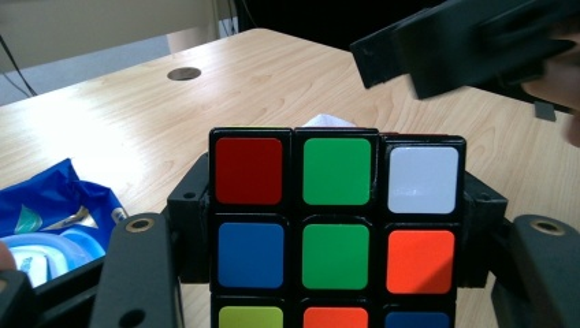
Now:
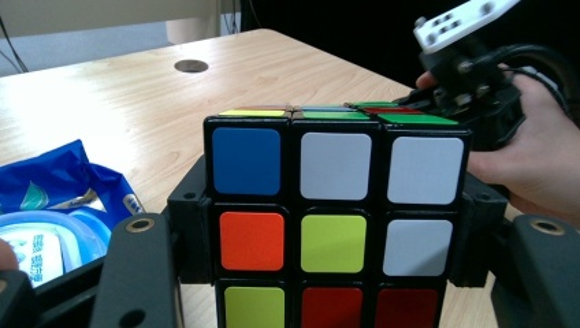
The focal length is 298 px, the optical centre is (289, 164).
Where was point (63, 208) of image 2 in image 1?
[56, 228]
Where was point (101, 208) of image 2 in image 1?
[93, 224]
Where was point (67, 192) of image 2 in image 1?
[60, 211]
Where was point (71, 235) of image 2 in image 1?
[60, 255]
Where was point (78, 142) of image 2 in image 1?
[67, 161]
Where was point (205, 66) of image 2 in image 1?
[198, 72]
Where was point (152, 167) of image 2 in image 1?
[147, 178]
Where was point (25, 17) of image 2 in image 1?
[33, 47]
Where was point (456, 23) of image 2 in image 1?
out of view
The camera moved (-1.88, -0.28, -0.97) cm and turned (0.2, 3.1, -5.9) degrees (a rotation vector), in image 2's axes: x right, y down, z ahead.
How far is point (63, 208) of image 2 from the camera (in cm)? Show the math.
In image 1: (56, 228)
Lens distortion: small
Corrected for the turn = (56, 228) rotated by (-0.2, -3.1, 5.9) degrees = (23, 206)
Parallax in x = 23 - 63 = -40 px
Pixels from centre = 23 - 289 = -266 px
Depth = (focal length * move right - pixels from centre * move ahead) / parallax = (298 * (-1.88) - (-266) * (-0.97)) / (-40) = (-560.24 - 258.02) / (-40) = -818.26 / (-40) = 20.5 cm
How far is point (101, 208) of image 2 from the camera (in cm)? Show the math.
In image 1: (93, 224)
Lens distortion: small
Corrected for the turn = (93, 224) rotated by (-0.2, -3.1, 5.9) degrees = (63, 205)
Parallax in x = 63 - 101 = -38 px
Pixels from centre = 63 - 289 = -226 px
Depth = (focal length * move right - pixels from centre * move ahead) / parallax = (298 * (-1.88) - (-226) * (-0.97)) / (-38) = (-560.24 - 219.22) / (-38) = -779.46 / (-38) = 20.5 cm
